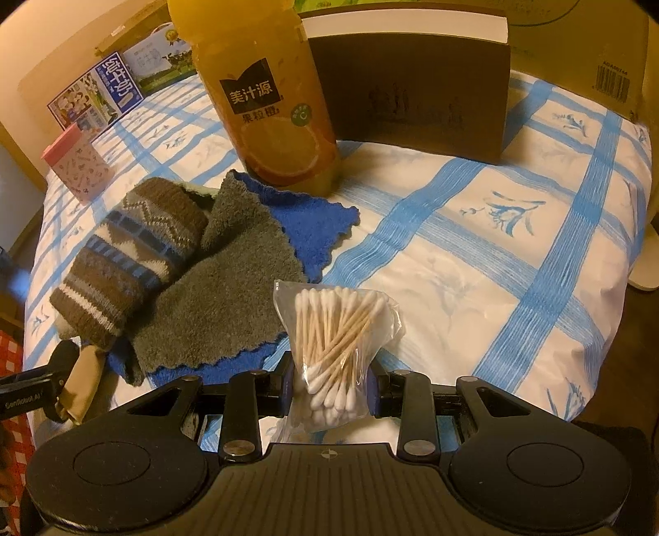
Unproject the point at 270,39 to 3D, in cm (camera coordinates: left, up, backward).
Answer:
(3.8, 16.1, -15.2)

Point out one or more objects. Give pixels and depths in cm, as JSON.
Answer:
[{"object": "grey cloth", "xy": [231, 289], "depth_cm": 22.0}, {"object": "blue cloth", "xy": [313, 223], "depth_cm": 24.1}, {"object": "brown box", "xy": [416, 91], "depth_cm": 21.6}, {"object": "orange juice bottle", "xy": [264, 95], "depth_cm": 17.9}]

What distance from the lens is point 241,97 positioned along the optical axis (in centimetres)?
17.9

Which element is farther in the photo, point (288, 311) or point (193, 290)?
point (193, 290)

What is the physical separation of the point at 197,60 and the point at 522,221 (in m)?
0.272

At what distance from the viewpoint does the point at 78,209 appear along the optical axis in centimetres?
42.1

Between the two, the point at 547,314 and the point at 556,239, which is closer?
the point at 547,314

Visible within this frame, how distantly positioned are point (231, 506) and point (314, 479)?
1.6 cm

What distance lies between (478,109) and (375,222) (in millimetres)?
134

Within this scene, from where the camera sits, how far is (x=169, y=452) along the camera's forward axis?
5.1cm

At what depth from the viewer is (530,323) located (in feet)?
0.526

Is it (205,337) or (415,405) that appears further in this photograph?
(205,337)

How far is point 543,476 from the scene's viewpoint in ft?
0.132

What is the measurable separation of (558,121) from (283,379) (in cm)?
41.1

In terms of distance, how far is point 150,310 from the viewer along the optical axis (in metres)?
0.200

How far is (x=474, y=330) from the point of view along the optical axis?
169mm

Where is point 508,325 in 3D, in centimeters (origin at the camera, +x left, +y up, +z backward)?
(-11.0, -2.5, -16.4)

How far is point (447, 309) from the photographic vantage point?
181mm
